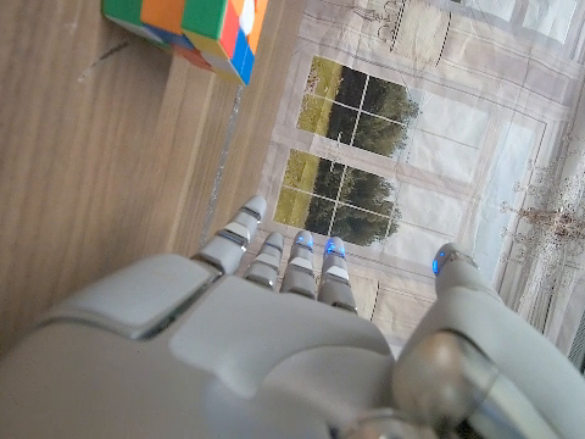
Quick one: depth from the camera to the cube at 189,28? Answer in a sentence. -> Relative to the camera, the cube at 189,28 sits at a depth of 13.3 cm.
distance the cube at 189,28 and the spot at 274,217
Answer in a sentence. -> The straight-line distance between the cube at 189,28 and the spot at 274,217 is 46.9 cm.
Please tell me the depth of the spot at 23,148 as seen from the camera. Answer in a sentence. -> The estimated depth of the spot at 23,148 from the camera is 12.4 cm.
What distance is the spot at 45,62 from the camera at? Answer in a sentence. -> Looking through the camera, the spot at 45,62 is about 12.3 cm away.
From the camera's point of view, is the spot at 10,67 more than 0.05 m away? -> yes
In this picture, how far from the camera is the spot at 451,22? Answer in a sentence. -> The camera sees the spot at 451,22 at a depth of 55.6 cm.
